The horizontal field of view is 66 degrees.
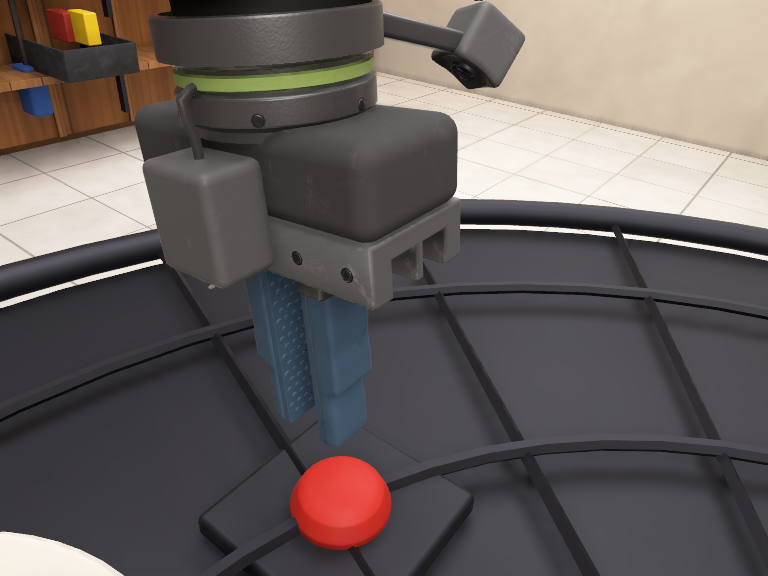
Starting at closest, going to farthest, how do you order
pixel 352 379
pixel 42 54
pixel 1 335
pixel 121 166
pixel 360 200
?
1. pixel 360 200
2. pixel 352 379
3. pixel 1 335
4. pixel 42 54
5. pixel 121 166

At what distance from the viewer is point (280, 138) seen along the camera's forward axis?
0.541 feet

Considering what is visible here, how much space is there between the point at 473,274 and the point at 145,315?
10.67 inches

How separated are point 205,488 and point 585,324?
0.997 ft

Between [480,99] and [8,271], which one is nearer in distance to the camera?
[8,271]

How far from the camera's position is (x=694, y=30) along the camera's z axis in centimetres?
339.7

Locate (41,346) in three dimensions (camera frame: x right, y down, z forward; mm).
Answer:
(-235, 40, 402)

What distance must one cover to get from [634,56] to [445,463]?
3970 millimetres

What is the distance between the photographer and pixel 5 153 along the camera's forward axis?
2.87 metres

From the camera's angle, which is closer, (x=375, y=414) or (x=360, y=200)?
(x=360, y=200)

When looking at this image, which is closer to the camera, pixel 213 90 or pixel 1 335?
pixel 213 90

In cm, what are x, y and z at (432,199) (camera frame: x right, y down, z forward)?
(1.4, -2.6, 17.5)

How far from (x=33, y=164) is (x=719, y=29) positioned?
371.3 cm

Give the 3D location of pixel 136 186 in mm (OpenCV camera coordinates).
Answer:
(-1113, -456, 2635)

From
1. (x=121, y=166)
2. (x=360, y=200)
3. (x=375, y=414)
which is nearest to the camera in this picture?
(x=360, y=200)

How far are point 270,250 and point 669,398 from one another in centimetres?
32.0

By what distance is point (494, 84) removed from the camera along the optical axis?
8.95 inches

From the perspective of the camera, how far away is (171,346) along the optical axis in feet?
1.26

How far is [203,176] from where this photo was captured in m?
0.16

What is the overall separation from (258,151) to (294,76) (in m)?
0.02

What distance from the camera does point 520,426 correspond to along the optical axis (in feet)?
1.19

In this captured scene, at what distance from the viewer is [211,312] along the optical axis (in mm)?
447

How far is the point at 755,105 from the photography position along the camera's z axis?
3362 millimetres
